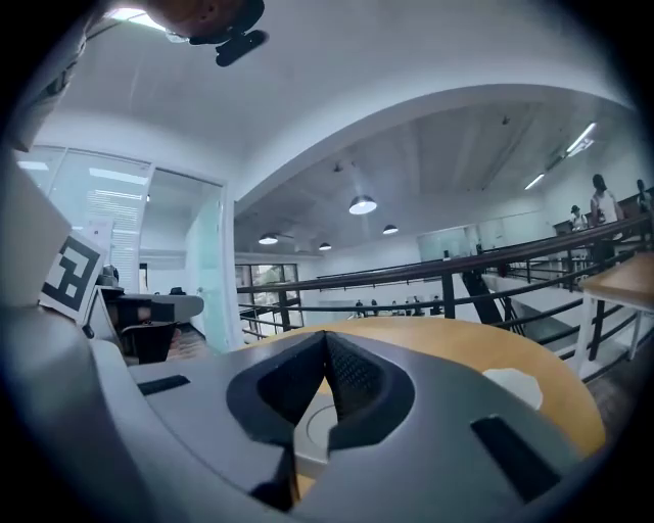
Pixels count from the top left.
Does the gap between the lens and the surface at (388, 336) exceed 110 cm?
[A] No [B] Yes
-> A
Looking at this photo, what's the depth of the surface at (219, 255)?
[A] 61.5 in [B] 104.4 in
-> A
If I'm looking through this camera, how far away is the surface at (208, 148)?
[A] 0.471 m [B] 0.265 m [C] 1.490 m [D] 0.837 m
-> C
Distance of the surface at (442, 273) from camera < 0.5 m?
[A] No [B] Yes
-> A
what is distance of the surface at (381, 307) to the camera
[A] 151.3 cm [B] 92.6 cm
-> B
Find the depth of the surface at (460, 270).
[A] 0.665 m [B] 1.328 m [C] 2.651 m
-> A
